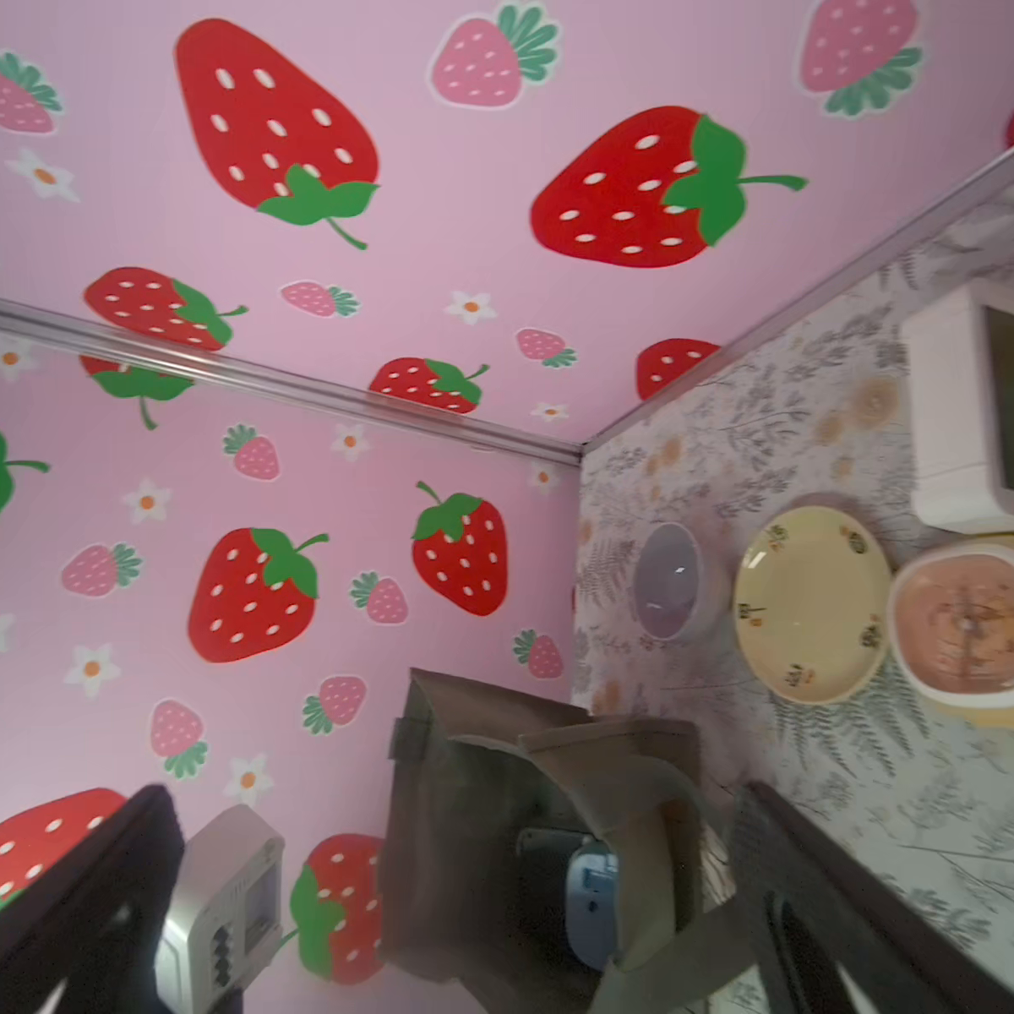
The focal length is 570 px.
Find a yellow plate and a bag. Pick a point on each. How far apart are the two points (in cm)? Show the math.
Yellow plate: at (815, 575), depth ≈ 48.3 cm
Bag: at (460, 906), depth ≈ 57.9 cm
Offset across the image ≈ 44.4 cm
Depth offset = 57.9 - 48.3 = 9.6 cm
Distance = √(offset across the image² + depth offset²) = √(44.4² + 9.6²) = 45.4 cm
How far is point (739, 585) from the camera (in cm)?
54.2
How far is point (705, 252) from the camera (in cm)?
54.8
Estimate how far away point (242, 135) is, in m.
0.492
